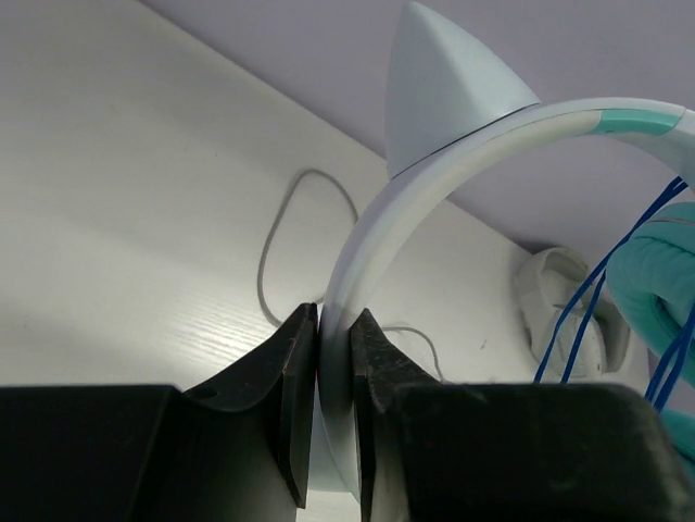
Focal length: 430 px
<question>Which is the far one, the point at (307, 249) or the white headband located at (434, 175)? Return JSON.</question>
<answer>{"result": "point at (307, 249)"}</answer>
<question>Which is the far one, the point at (333, 236) or the point at (125, 128)? Return JSON.</question>
<answer>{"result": "point at (333, 236)"}</answer>
<question>Which is the far one, the point at (577, 238) or the point at (476, 46)? Return JSON.</question>
<answer>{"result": "point at (577, 238)"}</answer>
<question>Which is the far one, the point at (279, 162) or the point at (508, 289)? Return JSON.</question>
<answer>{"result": "point at (508, 289)"}</answer>
<question>Report the point-to-point distance between the point at (508, 289) and the white headband located at (434, 175). Answer in cm. Return JSON.</question>
<answer>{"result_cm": 57.8}</answer>
<question>What is the distance between the point at (279, 162) and the point at (307, 249), measured point to point (cm)? Return JSON.</question>
<answer>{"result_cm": 10.4}</answer>
<question>How far apart, point to point, are the point at (125, 128) and the point at (333, 236) (cm)? Return JSON.</question>
<answer>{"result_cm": 23.7}</answer>
